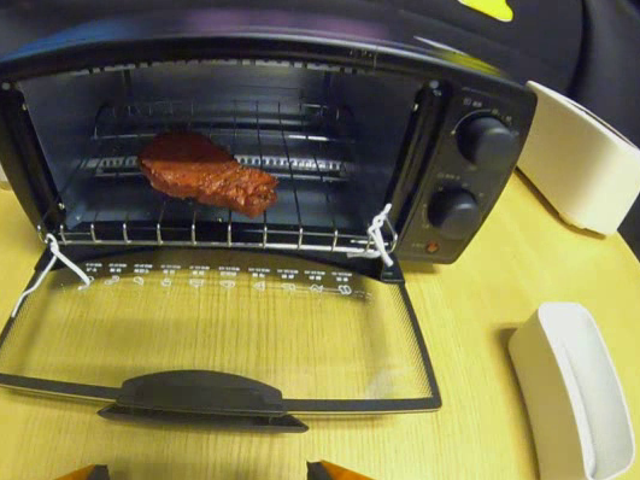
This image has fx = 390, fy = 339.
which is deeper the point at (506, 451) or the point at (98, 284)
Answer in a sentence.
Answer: Ranking the point at (506, 451) and the point at (98, 284) by depth, the farther comes out as the point at (98, 284).
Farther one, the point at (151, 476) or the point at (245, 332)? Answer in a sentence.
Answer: Of the point at (151, 476) and the point at (245, 332), the one farther from the camera is the point at (245, 332).
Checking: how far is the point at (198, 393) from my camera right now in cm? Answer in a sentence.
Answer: The point at (198, 393) has a depth from the camera of 17.2 cm.
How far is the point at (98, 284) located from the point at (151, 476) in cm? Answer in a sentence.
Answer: A straight line from the point at (98, 284) to the point at (151, 476) would be 16.8 cm long.
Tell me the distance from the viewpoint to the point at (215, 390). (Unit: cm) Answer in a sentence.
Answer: The point at (215, 390) appears at a camera distance of 17.6 cm.
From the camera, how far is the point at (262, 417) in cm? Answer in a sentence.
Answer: From the lens, the point at (262, 417) is about 18.8 cm away.
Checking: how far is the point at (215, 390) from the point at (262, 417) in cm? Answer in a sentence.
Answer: The estimated distance from the point at (262, 417) to the point at (215, 390) is 3.4 cm.
